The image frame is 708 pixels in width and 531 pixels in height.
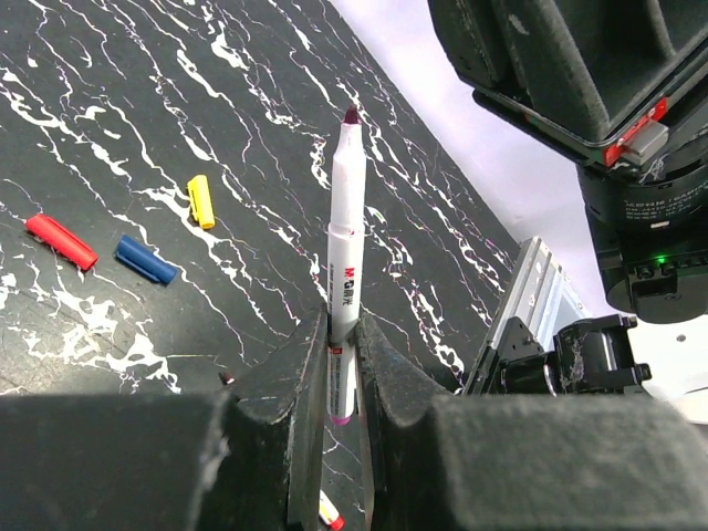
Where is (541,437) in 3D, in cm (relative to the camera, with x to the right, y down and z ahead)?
(1.5, 1.3, 3.2)

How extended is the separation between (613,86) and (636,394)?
1.124 ft

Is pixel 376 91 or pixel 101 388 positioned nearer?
pixel 101 388

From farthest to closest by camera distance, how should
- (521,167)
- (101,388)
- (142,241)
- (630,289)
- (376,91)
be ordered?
(521,167) → (376,91) → (142,241) → (101,388) → (630,289)

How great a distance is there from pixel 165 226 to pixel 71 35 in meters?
0.166

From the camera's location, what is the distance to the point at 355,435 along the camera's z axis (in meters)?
0.346

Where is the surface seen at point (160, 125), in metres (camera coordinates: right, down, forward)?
(-0.148, -0.114, 0.344)

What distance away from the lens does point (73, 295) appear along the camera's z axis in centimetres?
26.0

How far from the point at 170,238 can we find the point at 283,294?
97 millimetres

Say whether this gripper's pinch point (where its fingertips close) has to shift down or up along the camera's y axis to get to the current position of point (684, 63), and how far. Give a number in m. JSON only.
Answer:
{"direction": "up", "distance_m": 0.068}

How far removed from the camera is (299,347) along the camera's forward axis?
0.363 feet

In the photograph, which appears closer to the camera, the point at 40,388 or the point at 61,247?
the point at 40,388

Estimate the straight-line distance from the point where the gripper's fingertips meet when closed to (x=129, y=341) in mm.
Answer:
182

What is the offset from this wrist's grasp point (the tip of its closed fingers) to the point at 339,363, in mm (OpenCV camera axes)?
(-1, 14, 1)

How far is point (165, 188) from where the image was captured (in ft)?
1.068

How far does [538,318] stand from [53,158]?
56.7 cm

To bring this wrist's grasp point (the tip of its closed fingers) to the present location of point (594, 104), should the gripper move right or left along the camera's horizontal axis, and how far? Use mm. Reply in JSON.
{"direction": "right", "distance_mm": 59}

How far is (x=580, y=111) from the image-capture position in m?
0.100

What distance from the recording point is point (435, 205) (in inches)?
21.49

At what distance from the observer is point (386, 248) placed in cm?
45.6

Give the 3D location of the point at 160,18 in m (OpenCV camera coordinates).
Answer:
(-0.167, -0.225, 0.387)

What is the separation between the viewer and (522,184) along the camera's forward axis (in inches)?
25.17

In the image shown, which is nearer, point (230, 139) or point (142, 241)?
point (142, 241)

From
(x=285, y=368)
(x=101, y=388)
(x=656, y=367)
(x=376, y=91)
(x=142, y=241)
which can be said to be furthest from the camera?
(x=376, y=91)

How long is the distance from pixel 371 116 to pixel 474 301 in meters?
0.257

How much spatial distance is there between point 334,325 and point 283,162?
0.303 m

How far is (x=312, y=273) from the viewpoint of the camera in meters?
0.382
